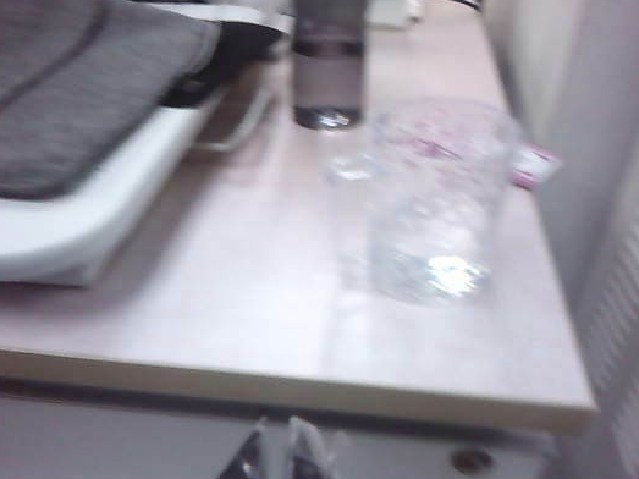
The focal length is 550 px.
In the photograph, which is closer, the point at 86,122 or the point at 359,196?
the point at 86,122

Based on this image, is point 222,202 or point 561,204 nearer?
point 222,202

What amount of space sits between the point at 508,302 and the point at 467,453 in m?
0.091

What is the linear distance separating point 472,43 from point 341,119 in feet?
0.972

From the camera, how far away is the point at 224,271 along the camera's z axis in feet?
1.141

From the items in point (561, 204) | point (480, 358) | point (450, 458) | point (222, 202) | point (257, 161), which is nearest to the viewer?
point (480, 358)

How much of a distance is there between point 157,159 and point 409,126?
0.157 m

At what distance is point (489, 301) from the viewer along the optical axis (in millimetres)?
324

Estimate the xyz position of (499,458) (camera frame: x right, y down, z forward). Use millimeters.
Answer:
(104, 127, 326)

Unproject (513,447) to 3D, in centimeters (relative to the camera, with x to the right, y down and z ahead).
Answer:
(11.0, 11.8, 31.8)

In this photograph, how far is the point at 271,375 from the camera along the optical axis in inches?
11.25

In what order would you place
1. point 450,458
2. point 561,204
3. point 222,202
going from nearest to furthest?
point 450,458 → point 222,202 → point 561,204

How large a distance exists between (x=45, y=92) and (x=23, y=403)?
21.1 cm

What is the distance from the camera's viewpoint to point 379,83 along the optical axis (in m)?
0.596

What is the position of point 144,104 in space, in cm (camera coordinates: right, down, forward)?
(-12.1, -9.4, 38.5)

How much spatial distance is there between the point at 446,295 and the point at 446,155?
0.083 meters

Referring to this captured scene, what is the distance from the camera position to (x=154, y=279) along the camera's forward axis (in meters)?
0.343

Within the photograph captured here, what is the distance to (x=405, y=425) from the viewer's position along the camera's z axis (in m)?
0.309

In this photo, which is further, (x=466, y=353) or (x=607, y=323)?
(x=607, y=323)

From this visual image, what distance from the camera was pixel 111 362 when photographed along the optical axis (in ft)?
0.972

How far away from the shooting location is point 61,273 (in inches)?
12.67

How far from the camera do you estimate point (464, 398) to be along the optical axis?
275mm

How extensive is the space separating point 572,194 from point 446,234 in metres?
0.300
